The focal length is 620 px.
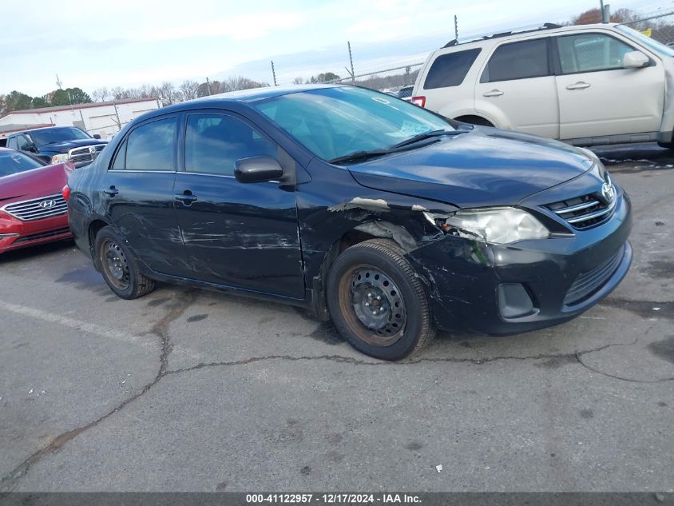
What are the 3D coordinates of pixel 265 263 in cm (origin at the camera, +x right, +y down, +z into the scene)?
(-49, 7, 421)

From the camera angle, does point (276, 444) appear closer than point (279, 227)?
Yes

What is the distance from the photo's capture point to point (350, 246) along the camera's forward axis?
3.81 m

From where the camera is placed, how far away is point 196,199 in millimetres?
4512

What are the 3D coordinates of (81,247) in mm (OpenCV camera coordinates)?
(-2565, -56, 6197)

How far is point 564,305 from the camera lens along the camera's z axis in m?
3.32

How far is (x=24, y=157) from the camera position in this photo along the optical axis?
1025 cm

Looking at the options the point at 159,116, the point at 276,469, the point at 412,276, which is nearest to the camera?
the point at 276,469

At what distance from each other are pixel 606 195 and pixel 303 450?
2.25m

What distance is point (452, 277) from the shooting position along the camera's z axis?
3310 mm

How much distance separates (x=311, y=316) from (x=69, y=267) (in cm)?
434

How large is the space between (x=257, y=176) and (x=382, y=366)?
1.40m

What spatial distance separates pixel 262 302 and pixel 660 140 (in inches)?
225

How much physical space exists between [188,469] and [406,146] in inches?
95.5

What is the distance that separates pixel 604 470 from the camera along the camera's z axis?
8.40 ft

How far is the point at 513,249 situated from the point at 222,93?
3.05 metres

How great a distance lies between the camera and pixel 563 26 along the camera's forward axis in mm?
8186

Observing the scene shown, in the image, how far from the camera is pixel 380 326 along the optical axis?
3740mm

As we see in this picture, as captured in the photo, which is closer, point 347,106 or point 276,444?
point 276,444

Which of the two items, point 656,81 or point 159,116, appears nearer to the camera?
point 159,116

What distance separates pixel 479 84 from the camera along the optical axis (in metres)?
8.58

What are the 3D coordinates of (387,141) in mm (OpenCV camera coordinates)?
(349, -764, 4254)

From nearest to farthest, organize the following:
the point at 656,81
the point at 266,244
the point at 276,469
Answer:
the point at 276,469, the point at 266,244, the point at 656,81
